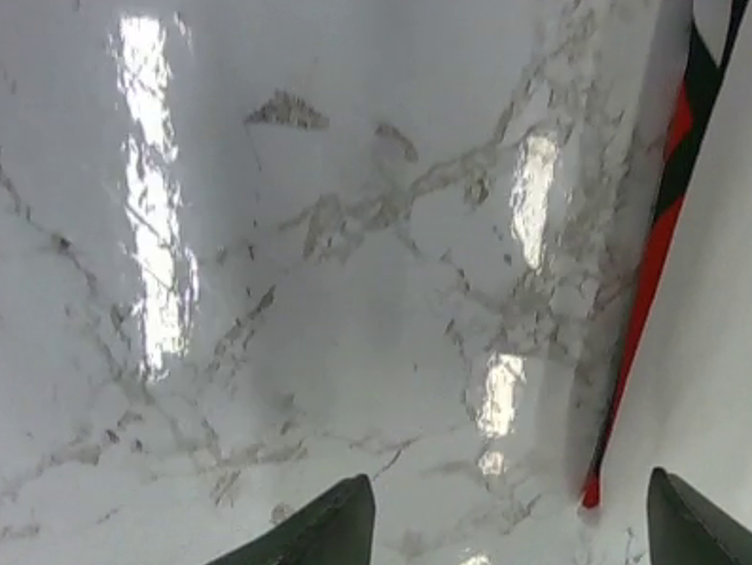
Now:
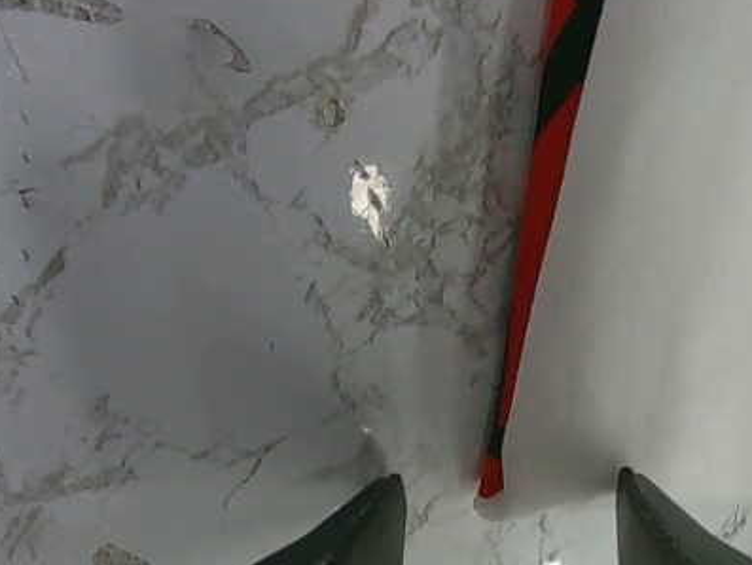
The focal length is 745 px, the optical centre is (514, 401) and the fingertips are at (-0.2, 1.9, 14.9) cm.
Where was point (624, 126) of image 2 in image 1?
[723, 208]
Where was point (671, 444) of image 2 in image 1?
[749, 476]
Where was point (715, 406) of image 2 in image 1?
out of view
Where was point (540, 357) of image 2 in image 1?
[636, 392]
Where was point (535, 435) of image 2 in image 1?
[627, 457]
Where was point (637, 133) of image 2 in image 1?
[734, 215]
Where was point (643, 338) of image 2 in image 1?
[726, 387]
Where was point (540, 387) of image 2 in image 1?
[635, 416]
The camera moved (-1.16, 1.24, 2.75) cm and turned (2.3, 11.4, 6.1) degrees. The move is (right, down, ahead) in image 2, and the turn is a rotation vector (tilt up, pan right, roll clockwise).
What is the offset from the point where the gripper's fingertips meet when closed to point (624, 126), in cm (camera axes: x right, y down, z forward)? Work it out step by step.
Match in image 1: (723, 208)
Lens distortion: small
With the camera's turn undone = (723, 208) rotated by (-2.3, -11.4, -6.1) degrees = (550, 233)
Disparity in y = 233 − 126 = 107 px
Pixels from centre = 233 − 401 = -168 px
Depth = (focal length × move down − pixels from centre × move ahead) / disparity = (745 × 1.24 − (-168) × 2.75) / 107 = (923.8 − (-462)) / 107 = 1385.8 / 107 = 13.0 cm
Right of the camera = (x − centre x) × depth / focal length = (624 − 514) × 13.0 / 745 = 1.9 cm
Down from the camera = (y − centre y) × depth / focal length = (126 − 401) × 13.0 / 745 = -4.8 cm
Offset = (right, down, depth) − fingertips = (1.9, -4.8, 13.0) − (-0.2, 1.9, 14.9) = (2.1, -6.7, -1.9) cm
Between the fingers? no
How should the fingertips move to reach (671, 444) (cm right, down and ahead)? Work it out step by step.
Match in image 1: (749, 476)
Lens distortion: small
With the camera's turn undone = (749, 476) rotated by (-2.3, -11.4, -6.1) degrees = (602, 486)
Disparity in x = 602 − 671 = -69 px
Pixels from centre = 602 − 514 = 88 px
Depth = (focal length × move right − pixels from centre × move ahead) / disparity = (745 × (-1.16) − 88 × 2.75) / (-69) = (-864.2 − 242) / (-69) = -1106.2 / (-69) = 16.0 cm
Right of the camera = (x − centre x) × depth / focal length = (671 − 514) × 16.0 / 745 = 3.4 cm
Down from the camera = (y − centre y) × depth / focal length = (444 − 401) × 16.0 / 745 = 0.9 cm
Offset = (right, down, depth) − fingertips = (3.4, 0.9, 16.0) − (-0.2, 1.9, 14.9) = (3.6, -1.0, 1.1) cm
Between the fingers? maybe
